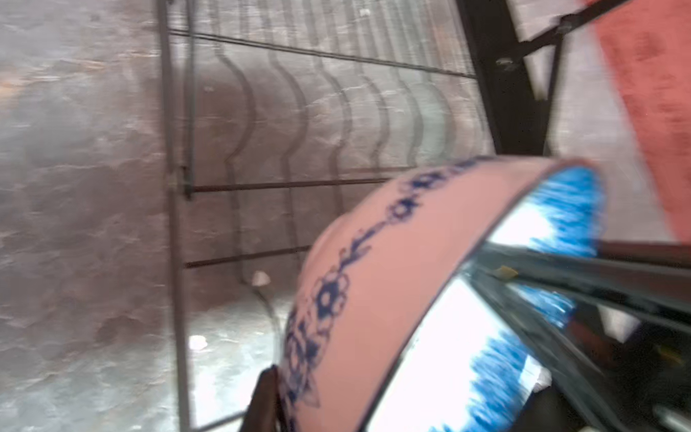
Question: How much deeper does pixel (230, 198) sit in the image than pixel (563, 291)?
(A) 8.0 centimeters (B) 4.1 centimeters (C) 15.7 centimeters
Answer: A

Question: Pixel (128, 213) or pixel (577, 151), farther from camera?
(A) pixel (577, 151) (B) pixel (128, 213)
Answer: A

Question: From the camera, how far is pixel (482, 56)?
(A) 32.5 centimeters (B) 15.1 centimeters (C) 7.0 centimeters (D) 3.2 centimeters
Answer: A

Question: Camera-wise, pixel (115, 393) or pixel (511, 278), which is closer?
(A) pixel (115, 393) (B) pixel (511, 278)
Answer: B

